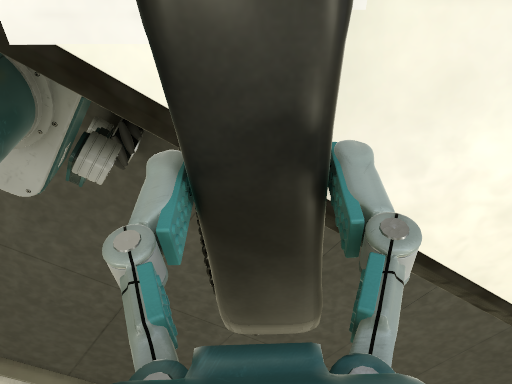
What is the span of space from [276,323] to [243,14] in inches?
5.04

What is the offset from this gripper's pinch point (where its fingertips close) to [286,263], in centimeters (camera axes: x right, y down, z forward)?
(0.9, 2.7, 1.0)

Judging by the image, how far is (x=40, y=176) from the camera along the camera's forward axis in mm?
669

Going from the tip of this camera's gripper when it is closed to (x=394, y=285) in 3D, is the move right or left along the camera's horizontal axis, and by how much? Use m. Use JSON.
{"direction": "right", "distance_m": 0.028}

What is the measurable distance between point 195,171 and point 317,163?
3.3 cm

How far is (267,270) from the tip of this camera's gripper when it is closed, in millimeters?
33

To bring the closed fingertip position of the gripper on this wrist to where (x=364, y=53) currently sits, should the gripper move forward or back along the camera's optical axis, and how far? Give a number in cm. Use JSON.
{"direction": "forward", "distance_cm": 13.6}

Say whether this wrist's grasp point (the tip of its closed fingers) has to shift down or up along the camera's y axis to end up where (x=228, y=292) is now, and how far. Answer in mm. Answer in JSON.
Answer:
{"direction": "down", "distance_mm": 41}

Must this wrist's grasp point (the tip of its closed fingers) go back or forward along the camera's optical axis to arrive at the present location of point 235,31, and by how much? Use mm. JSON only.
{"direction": "back", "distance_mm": 40}

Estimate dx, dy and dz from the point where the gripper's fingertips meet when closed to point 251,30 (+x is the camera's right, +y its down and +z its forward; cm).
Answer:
(-0.2, -3.0, -4.0)

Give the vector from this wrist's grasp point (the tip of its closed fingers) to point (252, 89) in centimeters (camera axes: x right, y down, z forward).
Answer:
(-0.2, -2.0, -3.2)

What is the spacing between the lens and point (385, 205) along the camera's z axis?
0.099 m

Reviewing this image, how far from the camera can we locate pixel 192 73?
0.283 ft

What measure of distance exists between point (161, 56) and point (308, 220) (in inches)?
2.40

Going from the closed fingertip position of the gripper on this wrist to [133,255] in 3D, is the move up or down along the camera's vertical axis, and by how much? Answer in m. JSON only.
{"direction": "down", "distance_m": 0.018}

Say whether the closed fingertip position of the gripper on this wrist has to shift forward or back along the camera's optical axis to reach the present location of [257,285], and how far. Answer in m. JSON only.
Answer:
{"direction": "forward", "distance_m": 0.021}

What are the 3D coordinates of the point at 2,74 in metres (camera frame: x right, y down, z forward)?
(-0.327, -0.151, 0.504)

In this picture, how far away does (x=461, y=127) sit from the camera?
0.290 meters

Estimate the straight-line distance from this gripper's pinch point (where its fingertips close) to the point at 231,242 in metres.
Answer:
0.021

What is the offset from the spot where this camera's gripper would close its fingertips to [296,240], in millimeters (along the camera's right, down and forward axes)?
(11, 18, 2)
